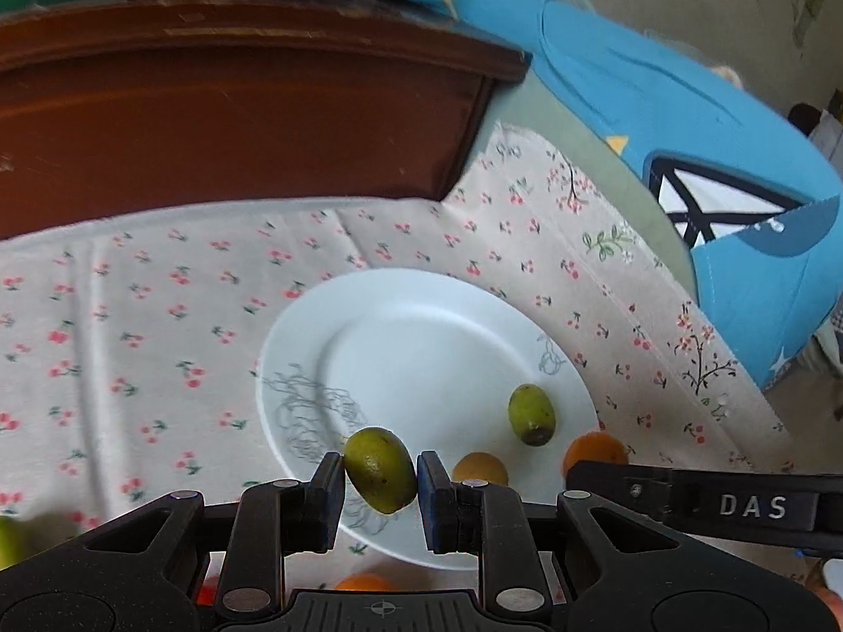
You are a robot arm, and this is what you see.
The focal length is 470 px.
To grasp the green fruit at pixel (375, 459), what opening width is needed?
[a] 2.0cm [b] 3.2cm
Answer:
a
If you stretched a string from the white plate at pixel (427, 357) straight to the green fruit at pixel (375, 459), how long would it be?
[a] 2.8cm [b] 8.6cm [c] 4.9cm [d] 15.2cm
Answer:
d
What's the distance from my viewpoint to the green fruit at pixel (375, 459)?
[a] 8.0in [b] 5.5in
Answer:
b
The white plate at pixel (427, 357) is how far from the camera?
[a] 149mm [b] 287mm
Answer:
b
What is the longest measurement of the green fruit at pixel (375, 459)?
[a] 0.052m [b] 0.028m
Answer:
b
